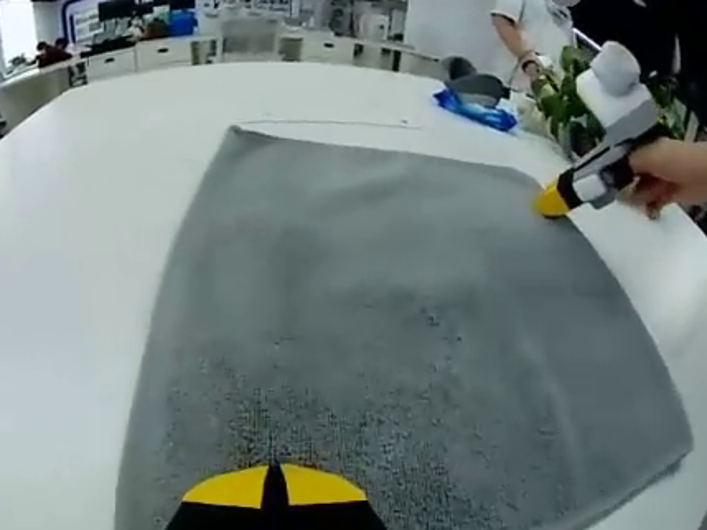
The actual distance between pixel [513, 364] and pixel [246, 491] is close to 6 inches.
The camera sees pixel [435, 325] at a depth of 7 inches.
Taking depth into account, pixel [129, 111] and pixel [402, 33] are 159 inches apart.
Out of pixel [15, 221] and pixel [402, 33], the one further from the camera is pixel [402, 33].
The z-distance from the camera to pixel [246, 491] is 3 inches.
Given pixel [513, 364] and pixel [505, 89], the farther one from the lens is pixel [505, 89].
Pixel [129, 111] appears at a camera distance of 17 inches.
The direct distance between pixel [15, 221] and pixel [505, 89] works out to 31 inches.
